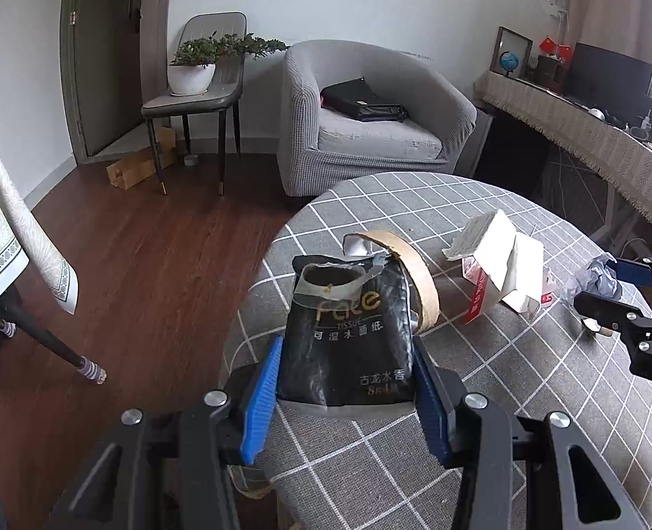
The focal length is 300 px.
The real-world distance between the point at [159, 440] and the point at [270, 370] is approximately 47 mm.
The 3D distance between the point at [488, 153] and the point at [341, 48] comes to 915 mm.
The distance from the camera to the point at [190, 259] comes out to 952 mm.
Relative to the camera, the point at [488, 153] sits at a depth of 1331 mm.
Between the point at [124, 383] and the point at [159, 440], the object deeper in the scene is the point at [124, 383].
